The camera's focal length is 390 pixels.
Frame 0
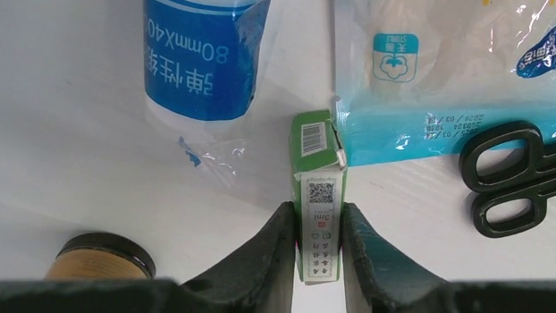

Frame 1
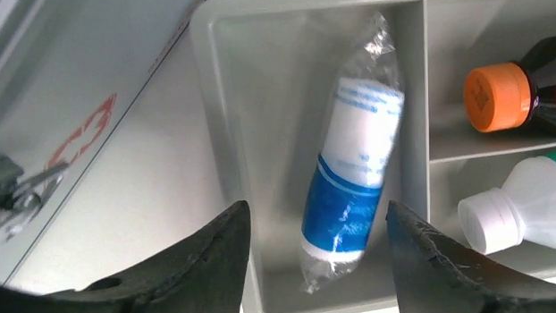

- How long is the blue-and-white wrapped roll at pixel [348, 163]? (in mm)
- Approximately 123 millimeters.
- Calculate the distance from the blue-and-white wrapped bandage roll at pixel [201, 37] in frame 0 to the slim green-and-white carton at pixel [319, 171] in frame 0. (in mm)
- Approximately 50 millimeters.
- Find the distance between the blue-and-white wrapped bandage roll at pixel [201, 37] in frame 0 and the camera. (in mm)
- Approximately 95 millimeters.
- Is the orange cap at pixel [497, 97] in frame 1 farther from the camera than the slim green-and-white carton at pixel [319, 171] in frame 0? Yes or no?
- Yes.
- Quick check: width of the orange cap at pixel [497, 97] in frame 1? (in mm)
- Approximately 29 millimeters.
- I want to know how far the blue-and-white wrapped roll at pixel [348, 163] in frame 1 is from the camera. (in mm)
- Approximately 161 millimeters.
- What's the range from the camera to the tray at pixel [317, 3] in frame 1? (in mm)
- Approximately 140 millimeters.
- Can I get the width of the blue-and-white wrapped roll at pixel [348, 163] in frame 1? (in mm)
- Approximately 29 millimeters.
